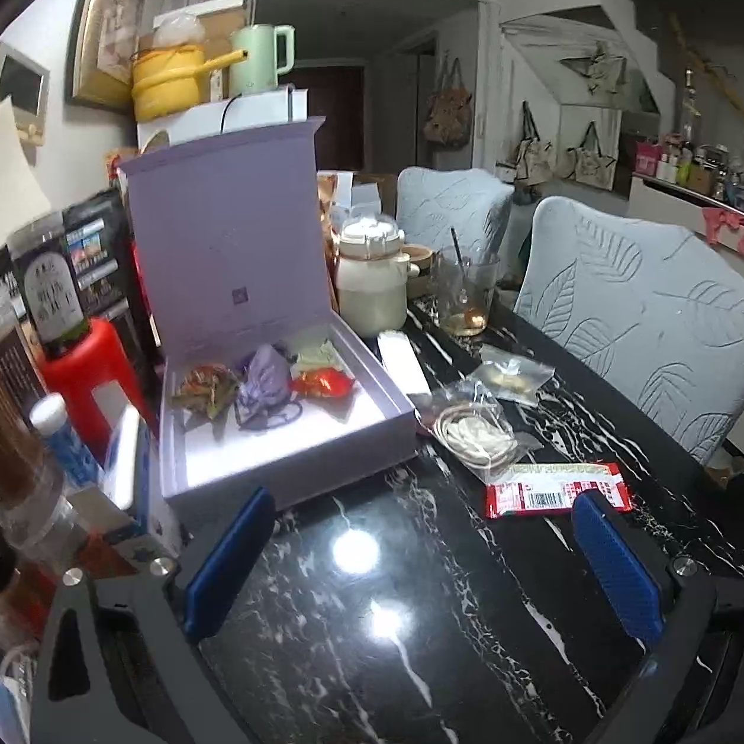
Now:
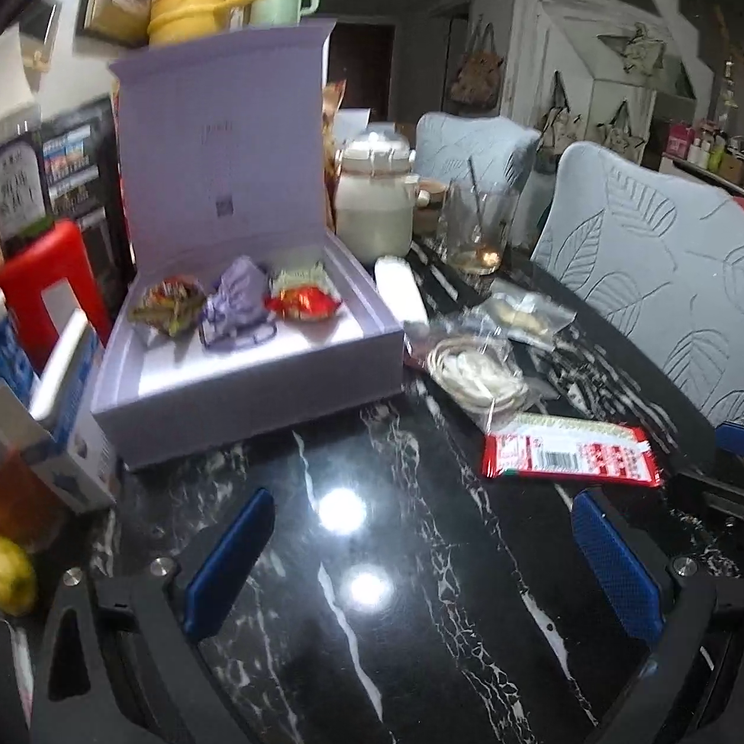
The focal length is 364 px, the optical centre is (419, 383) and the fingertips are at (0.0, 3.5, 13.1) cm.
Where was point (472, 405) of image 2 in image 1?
[474, 464]
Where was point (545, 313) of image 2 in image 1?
[528, 374]
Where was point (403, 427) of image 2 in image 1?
[421, 485]
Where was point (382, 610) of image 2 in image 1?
[423, 626]
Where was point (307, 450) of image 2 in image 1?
[347, 511]
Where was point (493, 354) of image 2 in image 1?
[487, 416]
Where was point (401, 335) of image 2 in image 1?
[413, 413]
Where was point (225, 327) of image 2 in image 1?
[257, 408]
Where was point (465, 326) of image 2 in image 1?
[462, 392]
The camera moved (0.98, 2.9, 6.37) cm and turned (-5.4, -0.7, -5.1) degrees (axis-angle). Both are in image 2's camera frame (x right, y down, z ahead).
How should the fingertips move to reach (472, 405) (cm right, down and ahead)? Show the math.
Same point in image 1: (474, 464)
Lens distortion: too large to triangulate
Depth ~ 25.0 cm
Right of the camera = (x - centre x) * depth / focal length = (472 - 419) * 25.0 / 364 = 3.6 cm
Down from the camera = (y - centre y) * depth / focal length = (405 - 383) * 25.0 / 364 = 1.5 cm
Offset = (right, down, depth) - fingertips = (3.6, 1.5, 25.0) - (0.0, 3.5, 13.1) = (3.6, -2.0, 11.9) cm
Between the fingers? no
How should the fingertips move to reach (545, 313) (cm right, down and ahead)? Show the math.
Same point in image 1: (528, 374)
Lens distortion: too large to triangulate
Depth ~ 32.0 cm
Right of the camera ~ 11.7 cm
Down from the camera ~ -6.5 cm
Offset = (right, down, depth) - fingertips = (11.7, -6.5, 32.0) - (0.0, 3.5, 13.1) = (11.7, -10.0, 18.9) cm
Between the fingers? no
